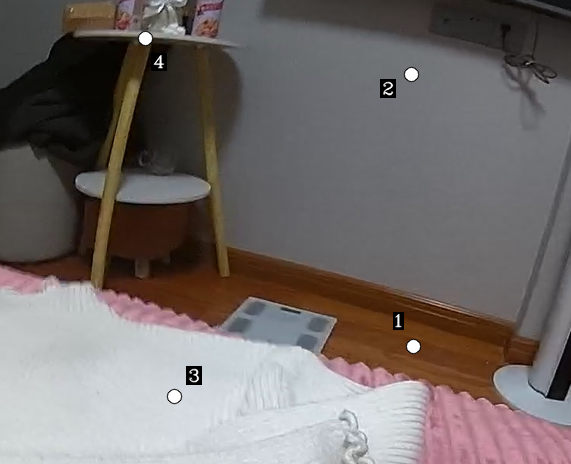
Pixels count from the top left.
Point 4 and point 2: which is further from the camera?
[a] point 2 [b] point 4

[a] point 2

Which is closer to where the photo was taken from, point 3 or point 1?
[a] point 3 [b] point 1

[a] point 3

